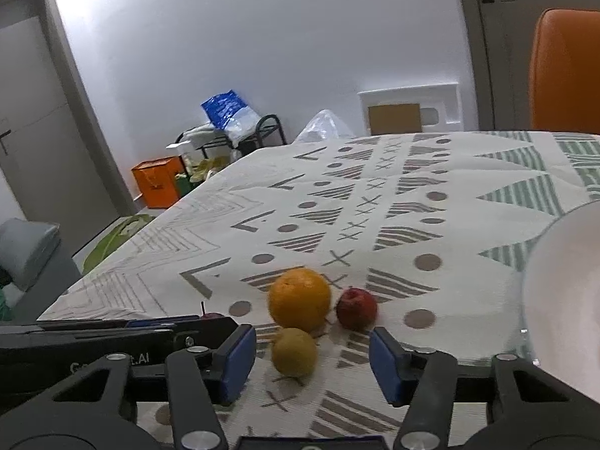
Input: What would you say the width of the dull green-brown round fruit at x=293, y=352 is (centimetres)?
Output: 2.4 cm
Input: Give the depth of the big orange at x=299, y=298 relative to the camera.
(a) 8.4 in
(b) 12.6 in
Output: a
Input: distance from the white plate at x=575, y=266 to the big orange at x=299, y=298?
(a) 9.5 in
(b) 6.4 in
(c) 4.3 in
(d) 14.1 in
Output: b
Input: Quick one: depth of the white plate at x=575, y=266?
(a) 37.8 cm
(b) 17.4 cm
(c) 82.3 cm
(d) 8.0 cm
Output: b
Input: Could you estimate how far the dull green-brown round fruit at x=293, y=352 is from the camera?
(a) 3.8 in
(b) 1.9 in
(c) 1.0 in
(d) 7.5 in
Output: d
